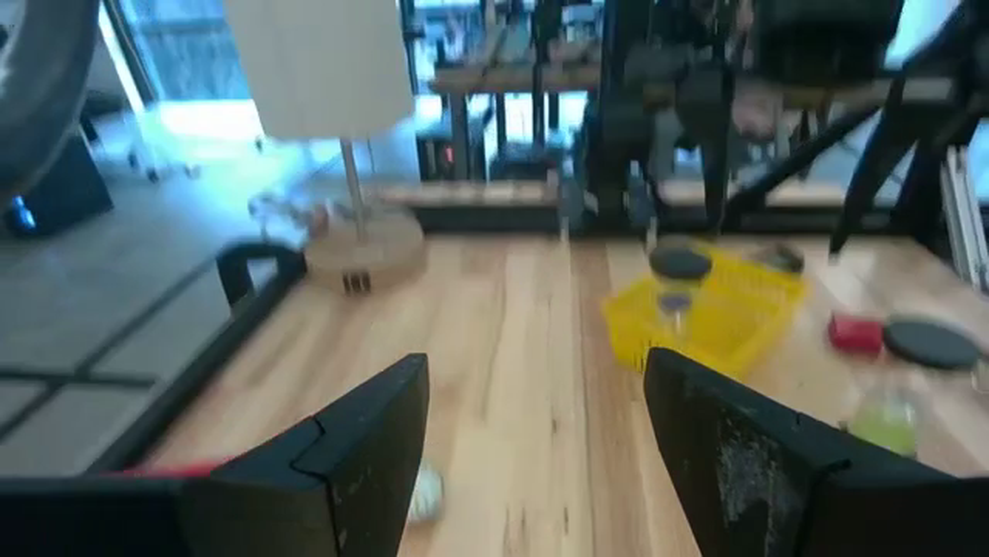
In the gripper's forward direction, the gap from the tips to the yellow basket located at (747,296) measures 33.1 centimeters.
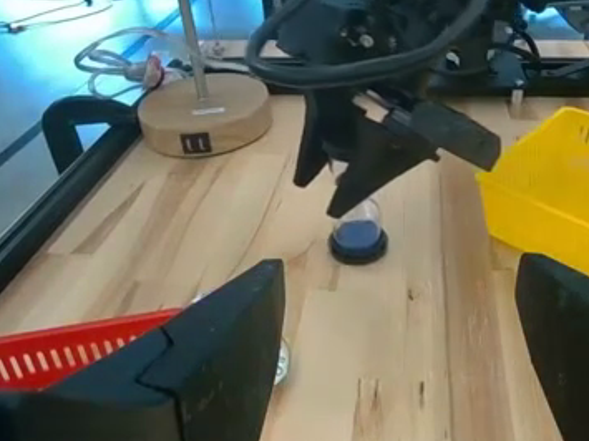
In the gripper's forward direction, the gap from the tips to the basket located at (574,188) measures 35.0 centimeters.
